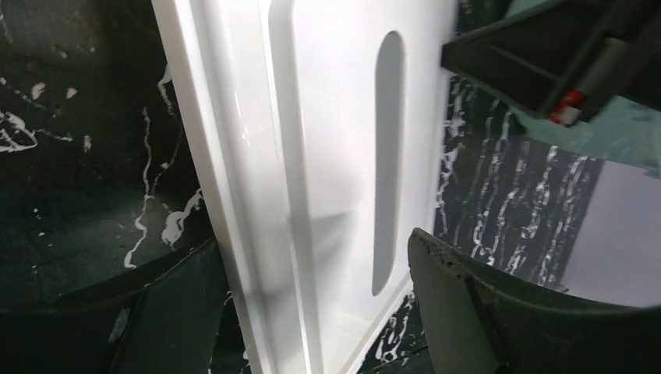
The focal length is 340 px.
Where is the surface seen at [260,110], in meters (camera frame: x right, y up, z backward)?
(-0.021, 0.027, -0.112)

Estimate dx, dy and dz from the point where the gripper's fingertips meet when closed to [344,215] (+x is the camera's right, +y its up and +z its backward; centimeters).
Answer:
(1.3, 0.4, -3.3)

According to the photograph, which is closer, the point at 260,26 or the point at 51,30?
the point at 260,26

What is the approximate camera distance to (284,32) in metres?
0.12

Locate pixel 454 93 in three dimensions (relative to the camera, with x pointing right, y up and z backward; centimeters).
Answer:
(12.0, 9.0, -31.2)

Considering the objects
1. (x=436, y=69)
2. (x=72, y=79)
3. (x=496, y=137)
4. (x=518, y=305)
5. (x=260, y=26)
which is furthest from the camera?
(x=496, y=137)

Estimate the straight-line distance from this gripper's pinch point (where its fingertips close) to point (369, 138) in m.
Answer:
0.07

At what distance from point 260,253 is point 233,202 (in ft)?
0.08

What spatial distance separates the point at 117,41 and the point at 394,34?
0.14 metres

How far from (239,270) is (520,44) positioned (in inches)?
7.79

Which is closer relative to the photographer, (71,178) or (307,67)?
(307,67)

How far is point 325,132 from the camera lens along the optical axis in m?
0.15

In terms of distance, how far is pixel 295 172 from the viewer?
141 millimetres

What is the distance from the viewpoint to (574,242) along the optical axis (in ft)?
2.17

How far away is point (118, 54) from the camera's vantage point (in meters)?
0.16

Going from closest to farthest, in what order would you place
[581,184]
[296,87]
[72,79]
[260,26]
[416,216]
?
1. [260,26]
2. [296,87]
3. [72,79]
4. [416,216]
5. [581,184]

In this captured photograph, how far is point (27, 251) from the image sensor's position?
16.1cm

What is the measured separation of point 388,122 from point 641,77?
12.9cm

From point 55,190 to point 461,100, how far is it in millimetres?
318

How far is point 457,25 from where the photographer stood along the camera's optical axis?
0.951 feet

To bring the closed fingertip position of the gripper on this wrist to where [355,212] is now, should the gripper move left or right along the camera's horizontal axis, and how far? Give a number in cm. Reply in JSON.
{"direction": "right", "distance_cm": 2.0}

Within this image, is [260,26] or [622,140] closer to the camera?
[260,26]

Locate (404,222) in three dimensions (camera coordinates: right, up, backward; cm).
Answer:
(6.1, -2.4, -25.6)

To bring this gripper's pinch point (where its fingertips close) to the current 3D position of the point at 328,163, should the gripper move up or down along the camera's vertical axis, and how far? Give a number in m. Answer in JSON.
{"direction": "up", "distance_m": 0.030}

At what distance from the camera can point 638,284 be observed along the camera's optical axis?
0.61 m

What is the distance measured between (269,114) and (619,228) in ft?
2.53

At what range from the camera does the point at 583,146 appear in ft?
1.19
